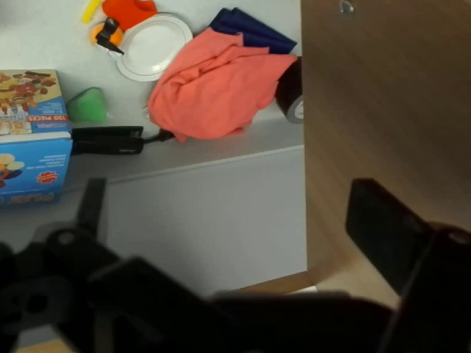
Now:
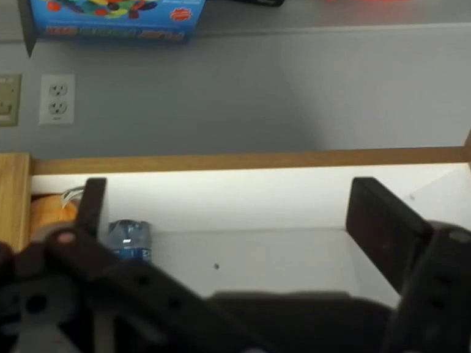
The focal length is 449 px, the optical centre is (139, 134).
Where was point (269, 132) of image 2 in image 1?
hidden
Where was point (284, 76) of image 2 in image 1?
[156, 217]
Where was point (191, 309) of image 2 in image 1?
on the gripper
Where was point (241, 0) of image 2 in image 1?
[104, 152]
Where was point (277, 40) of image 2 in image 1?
[143, 184]
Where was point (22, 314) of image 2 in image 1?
on the gripper
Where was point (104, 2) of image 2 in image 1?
out of view
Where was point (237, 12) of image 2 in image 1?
[102, 163]
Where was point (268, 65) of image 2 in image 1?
[139, 209]
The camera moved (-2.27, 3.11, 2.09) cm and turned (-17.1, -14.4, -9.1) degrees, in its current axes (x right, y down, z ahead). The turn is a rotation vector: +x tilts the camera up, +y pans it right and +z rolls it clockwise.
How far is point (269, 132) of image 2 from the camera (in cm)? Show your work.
Same point in image 1: hidden, so can't triangulate
Depth by eye ~ 83.0 cm
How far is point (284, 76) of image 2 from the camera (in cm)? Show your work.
Same point in image 1: (156, 217)
Lens distortion: small
With the camera's turn undone = (156, 217) rotated by (17.1, 14.4, 9.1) degrees = (269, 93)
Shift in y = 93 - 76 = 17 px
Pixels from centre = 93 - 134 = -41 px
Depth = (focal length * move down - pixels from centre * move ahead) / shift = (449 * 3.11 - (-41) * 2.09) / 17 = (1396.39 - (-85.69)) / 17 = 1482.08 / 17 = 87.2 cm
